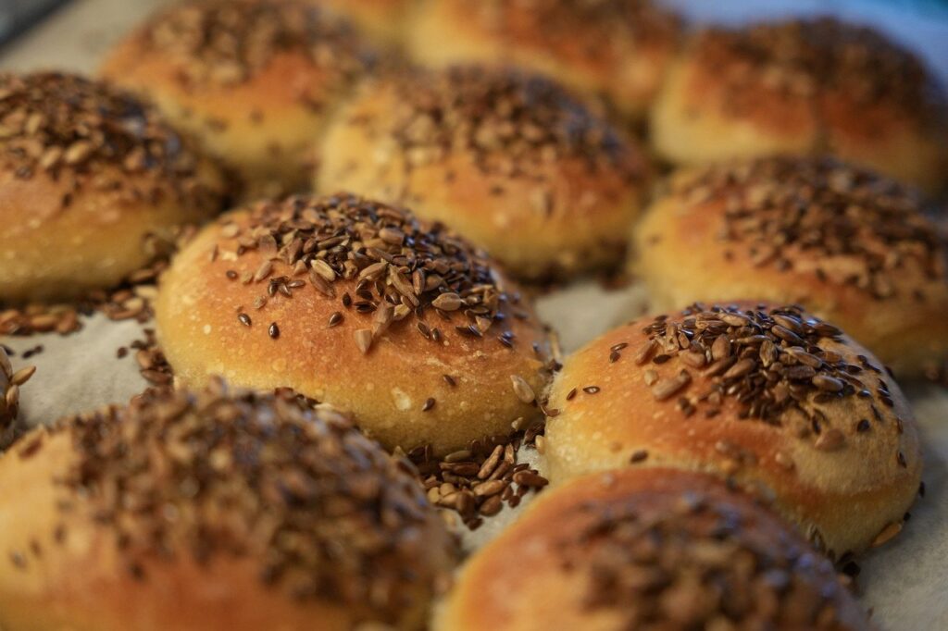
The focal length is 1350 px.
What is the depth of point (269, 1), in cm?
44.1
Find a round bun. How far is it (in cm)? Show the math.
Pixel: (356, 320)
Edges: (168, 269), (547, 371)
Size in pixels = sqrt((547 - 168)^2 + (371 - 269)^2) = 392 px
Physical size ≈ 8.9 cm
Distance = focal length * physical size / size in pixels = 1350 * 8.9 / 392 = 30.7 cm
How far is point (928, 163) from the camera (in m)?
0.440
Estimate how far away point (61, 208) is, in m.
0.329
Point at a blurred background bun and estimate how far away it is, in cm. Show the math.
Pixel: (492, 166)
Edges: (337, 117), (638, 211)
Size in pixels = sqrt((638 - 337)^2 + (211 - 117)^2) = 315 px
Physical size ≈ 8.9 cm
Distance = focal length * physical size / size in pixels = 1350 * 8.9 / 315 = 38.1 cm
